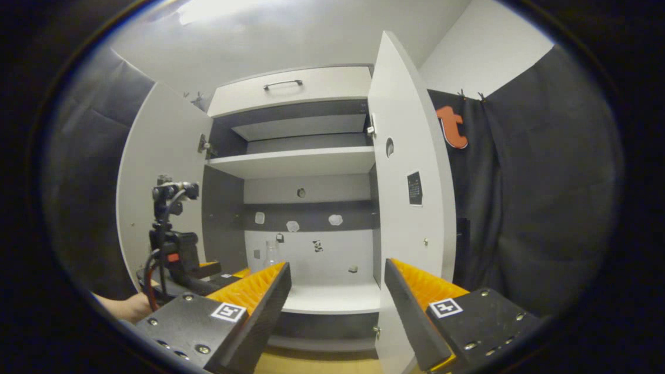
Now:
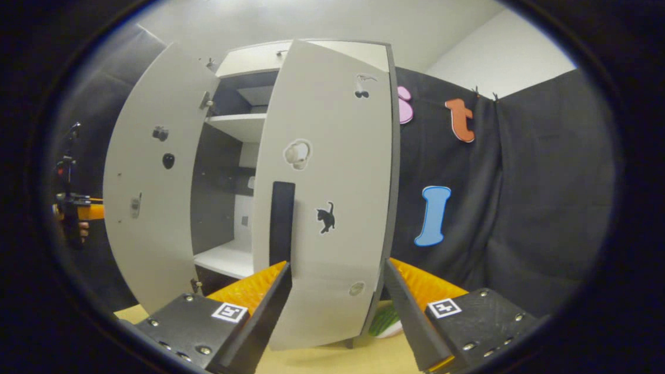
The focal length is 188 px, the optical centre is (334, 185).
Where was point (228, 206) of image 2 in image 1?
[239, 242]
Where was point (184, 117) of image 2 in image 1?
[185, 162]
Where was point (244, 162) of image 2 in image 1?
[248, 199]
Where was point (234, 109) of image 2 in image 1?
[231, 148]
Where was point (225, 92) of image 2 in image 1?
[220, 132]
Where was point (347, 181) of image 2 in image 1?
moved
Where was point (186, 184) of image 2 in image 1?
[197, 227]
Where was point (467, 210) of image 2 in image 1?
[472, 214]
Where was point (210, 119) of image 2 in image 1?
[209, 161]
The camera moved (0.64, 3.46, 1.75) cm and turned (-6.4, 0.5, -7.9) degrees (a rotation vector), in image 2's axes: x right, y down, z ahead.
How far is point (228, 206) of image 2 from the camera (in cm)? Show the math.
Match in image 1: (239, 242)
Lens distortion: too large to triangulate
Estimated depth ~ 61.6 cm
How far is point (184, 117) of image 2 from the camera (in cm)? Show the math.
Match in image 1: (185, 162)
Lens distortion: too large to triangulate
Estimated depth ~ 31.3 cm
